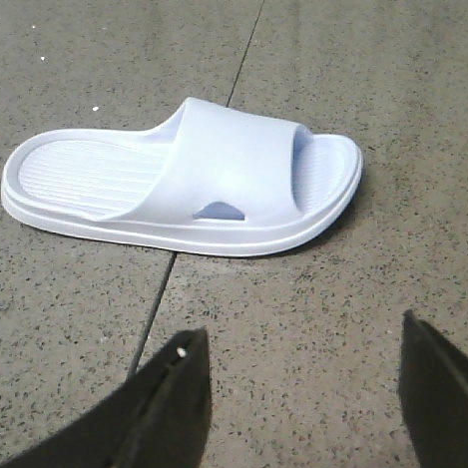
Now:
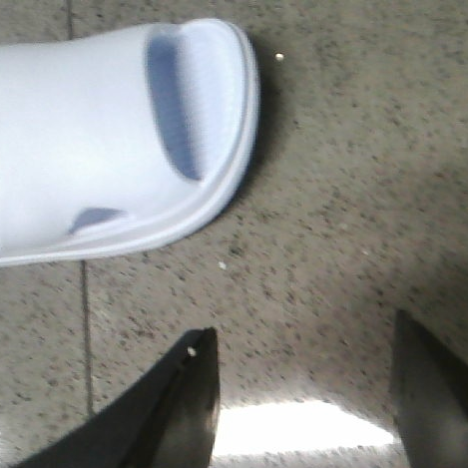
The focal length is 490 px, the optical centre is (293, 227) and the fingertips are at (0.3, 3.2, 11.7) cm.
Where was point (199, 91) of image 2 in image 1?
[313, 172]
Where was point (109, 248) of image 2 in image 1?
[206, 245]
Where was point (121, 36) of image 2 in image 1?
[279, 123]
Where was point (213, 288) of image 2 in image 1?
[279, 296]
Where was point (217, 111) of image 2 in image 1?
[326, 182]
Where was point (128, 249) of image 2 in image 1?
[219, 251]
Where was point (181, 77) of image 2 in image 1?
[302, 162]
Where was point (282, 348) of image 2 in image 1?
[328, 348]
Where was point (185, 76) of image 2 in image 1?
[305, 162]
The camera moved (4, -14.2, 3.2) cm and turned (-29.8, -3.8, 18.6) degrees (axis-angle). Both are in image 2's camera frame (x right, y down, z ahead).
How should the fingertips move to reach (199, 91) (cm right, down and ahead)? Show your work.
Match in image 1: (313, 172)
Lens distortion: small
Corrected for the turn = (313, 172) rotated by (29.8, 3.8, -18.6) degrees = (283, -138)
Parallax in y = -138 − 91 = -229 px
Pixels from centre = -138 − 227 = -365 px
Depth = (focal length × move down − pixels from centre × move ahead) ÷ parallax = (490 × (-14.2) − (-365) × 3.2) ÷ (-229) = (-6958 − (-1168)) ÷ (-229) = -5790 ÷ (-229) = 25.3 cm
Right of the camera = (x − centre x) × depth ÷ focal length = (199 − 293) × 25.3 ÷ 490 = -4.9 cm
Down from the camera = (y − centre y) × depth ÷ focal length = (91 − 227) × 25.3 ÷ 490 = -7.0 cm
Offset = (right, down, depth) − fingertips = (-4.9, -7.0, 25.3) − (0.3, 3.2, 11.7) = (-5.2, -10.2, 13.6) cm
Would closing now pinch that exact spot? no
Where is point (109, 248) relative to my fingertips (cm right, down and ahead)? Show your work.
Match in image 1: (206, 245)
Lens distortion: small
Corrected for the turn = (206, 245) rotated by (29.8, 3.8, -18.6) degrees = (198, 2)
Parallax in y = 2 − 248 = -246 px
Pixels from centre = 2 − 227 = -225 px
Depth = (focal length × move down − pixels from centre × move ahead) ÷ parallax = (490 × (-14.2) − (-225) × 3.2) ÷ (-246) = (-6958 − (-720)) ÷ (-246) = -6238 ÷ (-246) = 25.4 cm
Right of the camera = (x − centre x) × depth ÷ focal length = (109 − 293) × 25.4 ÷ 490 = -9.5 cm
Down from the camera = (y − centre y) × depth ÷ focal length = (248 − 227) × 25.4 ÷ 490 = 1.1 cm
Offset = (right, down, depth) − fingertips = (-9.5, 1.1, 25.4) − (0.3, 3.2, 11.7) = (-9.8, -2.1, 13.7) cm
Would closing now pinch that exact spot? no
